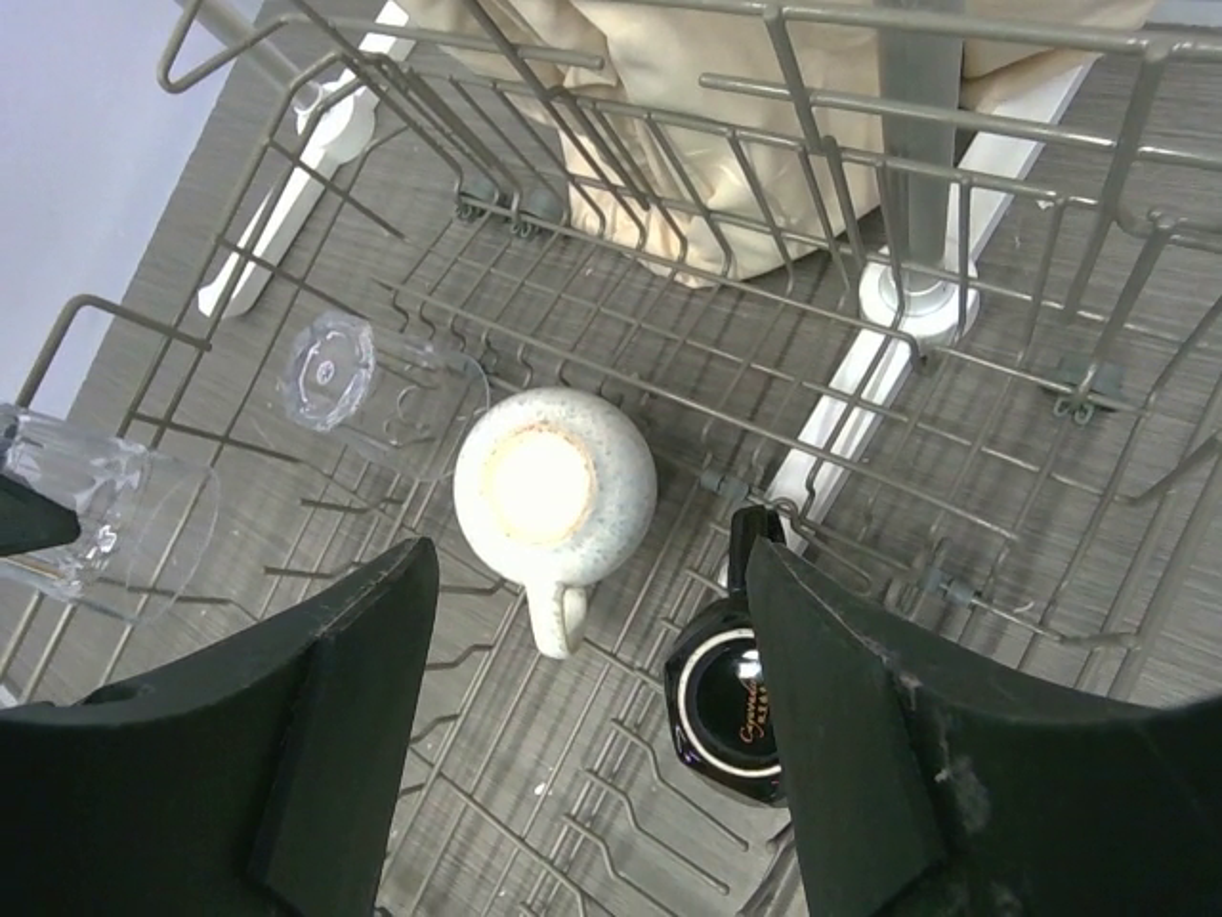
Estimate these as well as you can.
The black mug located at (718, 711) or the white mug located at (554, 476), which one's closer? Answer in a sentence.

Checking the white mug located at (554, 476) against the black mug located at (718, 711), the one with less depth is the black mug.

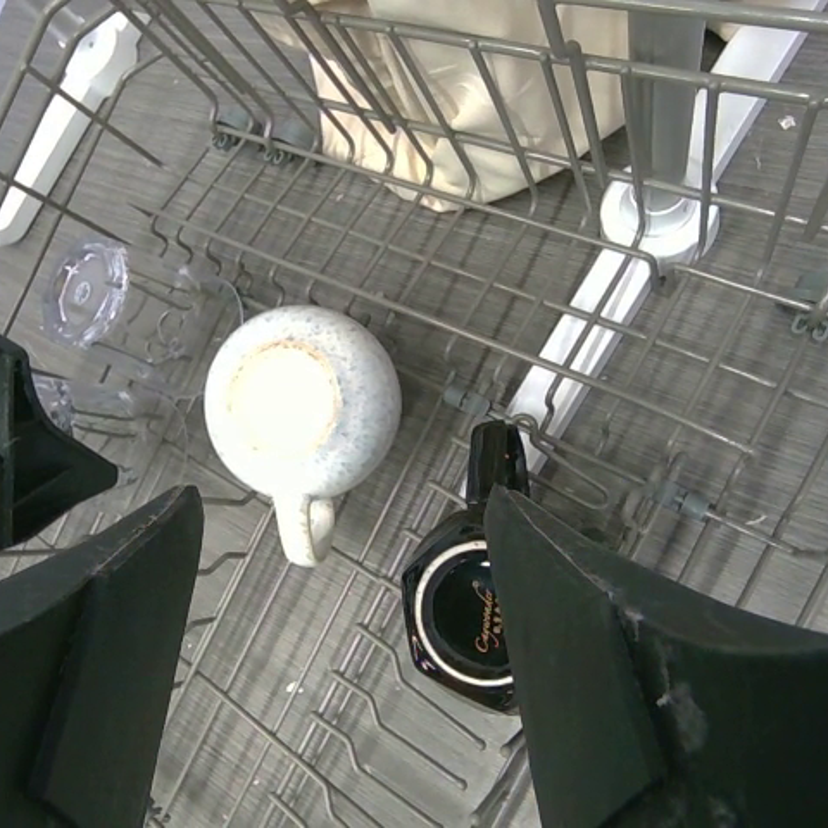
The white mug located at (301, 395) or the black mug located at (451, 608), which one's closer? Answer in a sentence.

Checking the black mug located at (451, 608) against the white mug located at (301, 395), the one with less depth is the black mug.

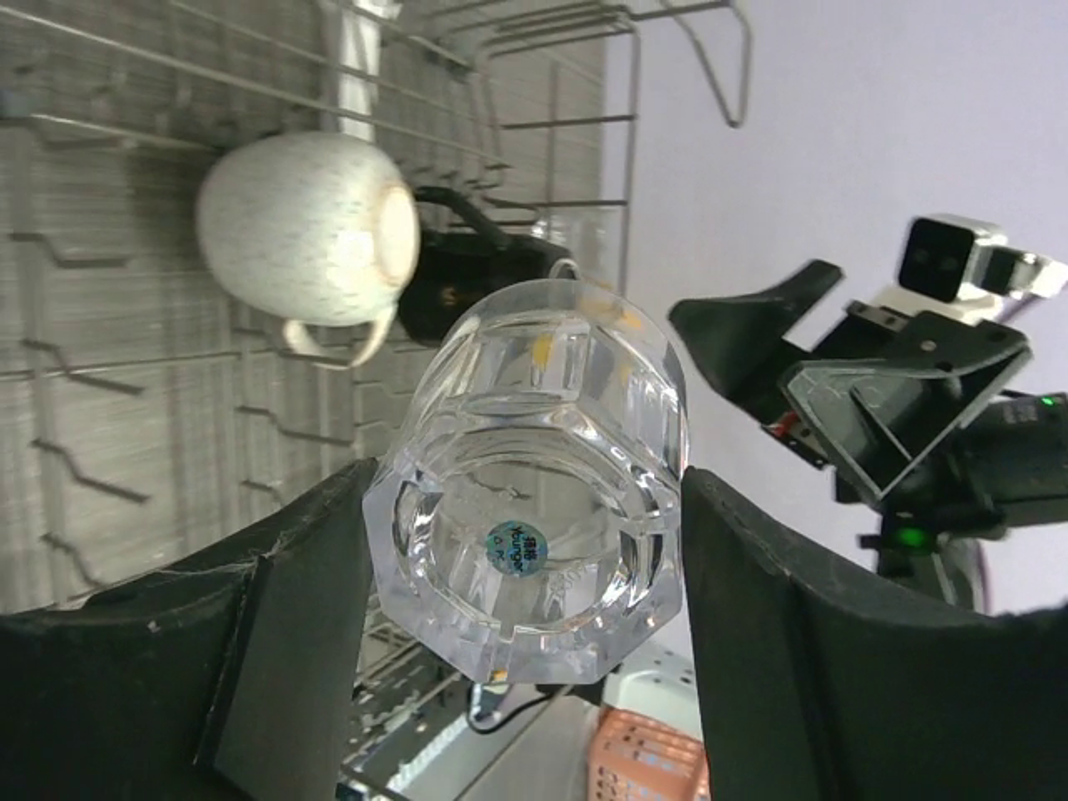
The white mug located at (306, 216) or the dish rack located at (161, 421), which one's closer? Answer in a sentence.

Checking the dish rack located at (161, 421) against the white mug located at (306, 216), the one with less depth is the white mug.

